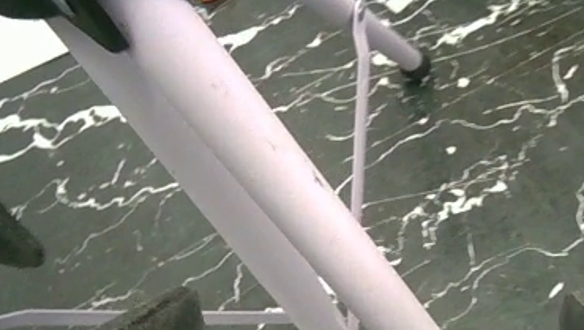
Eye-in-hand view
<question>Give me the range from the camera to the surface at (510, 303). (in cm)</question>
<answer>Maybe 33.3 centimetres.</answer>
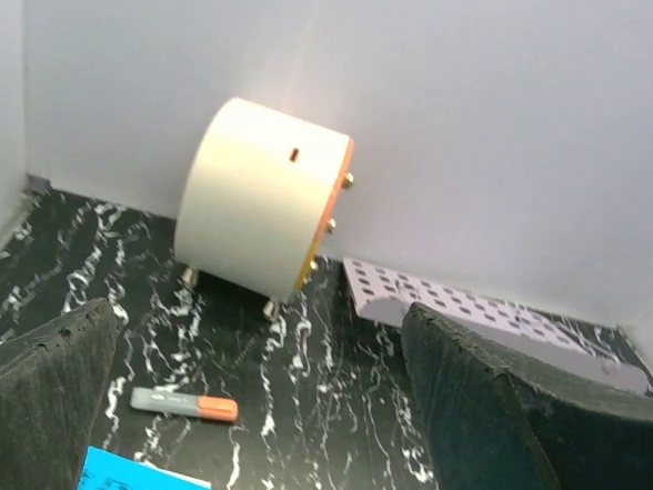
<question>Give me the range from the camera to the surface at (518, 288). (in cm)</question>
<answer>Maybe 96.8 centimetres.</answer>
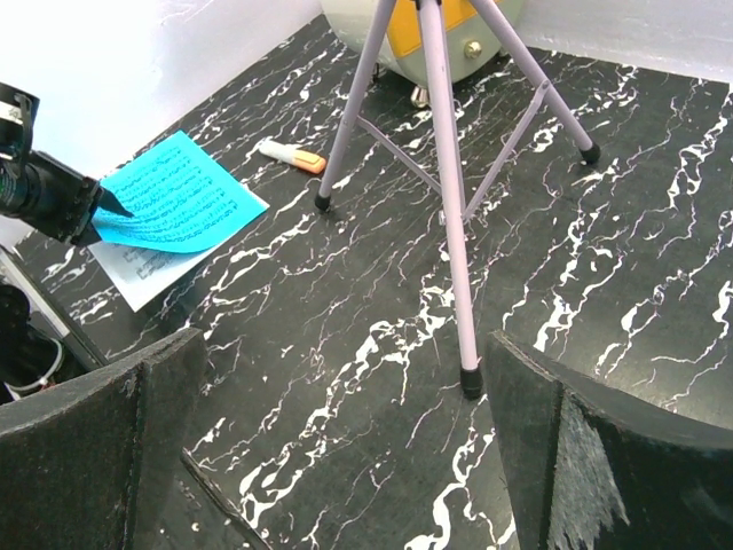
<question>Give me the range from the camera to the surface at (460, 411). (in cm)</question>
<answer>Maybe 42.1 centimetres.</answer>
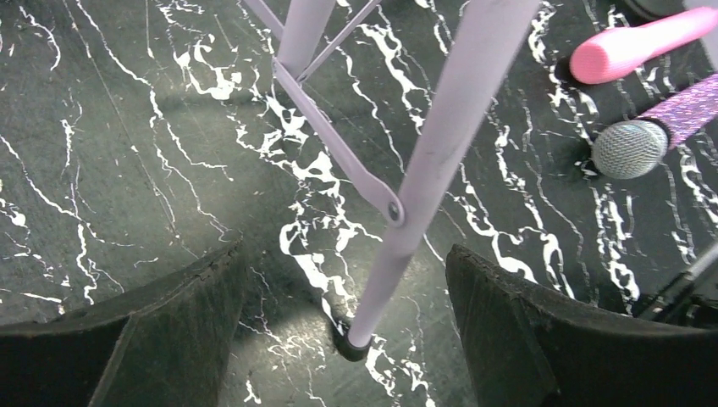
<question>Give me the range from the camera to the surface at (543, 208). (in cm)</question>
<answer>Maybe 31.7 centimetres.</answer>
